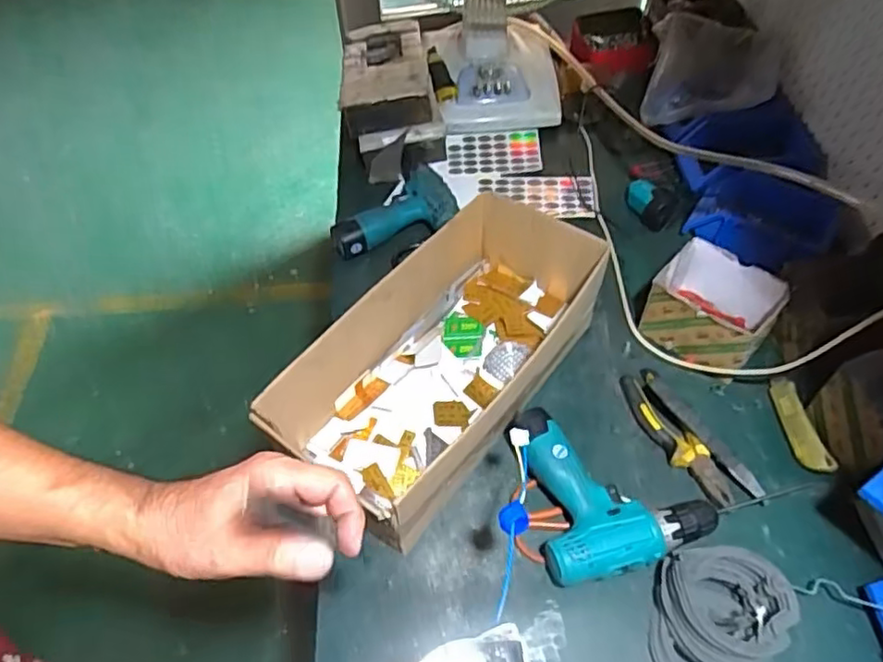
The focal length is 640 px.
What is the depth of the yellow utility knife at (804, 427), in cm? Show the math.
Edge pixels: (773, 380), (822, 474)
True size across the line of sight ~ 12.7 cm
Size in pixels = sqrt((822 - 773)**2 + (474 - 380)**2) = 106 px
Distance from the camera = focal length * true size / size in pixels = 640 * 12.7 / 106 = 76.7 cm
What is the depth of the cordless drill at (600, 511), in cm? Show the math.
Edge pixels: (540, 407), (588, 581)
True size across the line of sight ~ 20.3 cm
Size in pixels = sqrt((588 - 540)**2 + (581 - 407)**2) = 180 px
Distance from the camera = focal length * true size / size in pixels = 640 * 20.3 / 180 = 72.2 cm
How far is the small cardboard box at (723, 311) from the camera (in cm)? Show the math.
Edge pixels: (654, 278), (767, 335)
True size across the line of sight ~ 16.5 cm
Size in pixels = sqrt((767 - 654)**2 + (335 - 278)**2) = 127 px
Distance from the camera = focal length * true size / size in pixels = 640 * 16.5 / 127 = 83.1 cm
